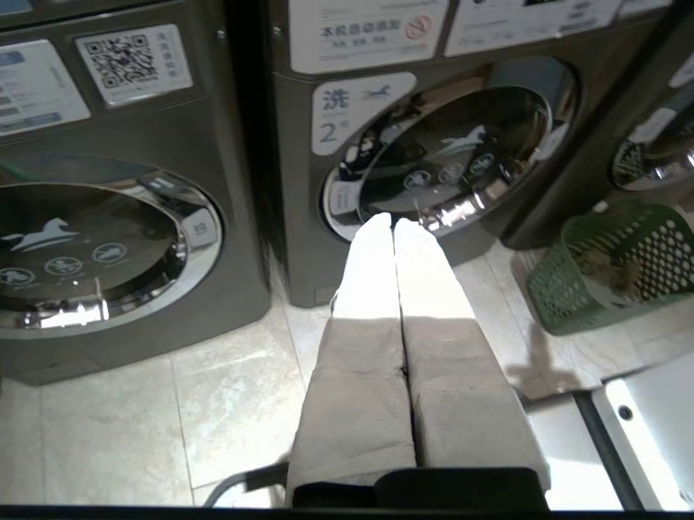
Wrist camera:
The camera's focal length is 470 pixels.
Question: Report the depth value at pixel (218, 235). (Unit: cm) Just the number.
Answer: 90.9

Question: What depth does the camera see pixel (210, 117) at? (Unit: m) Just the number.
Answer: 0.644

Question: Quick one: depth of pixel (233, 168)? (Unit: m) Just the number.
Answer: 0.764

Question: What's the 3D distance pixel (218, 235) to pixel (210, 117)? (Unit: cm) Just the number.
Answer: 31.0

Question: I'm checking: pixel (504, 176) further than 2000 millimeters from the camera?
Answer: No.

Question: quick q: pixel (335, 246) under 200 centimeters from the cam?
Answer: Yes.

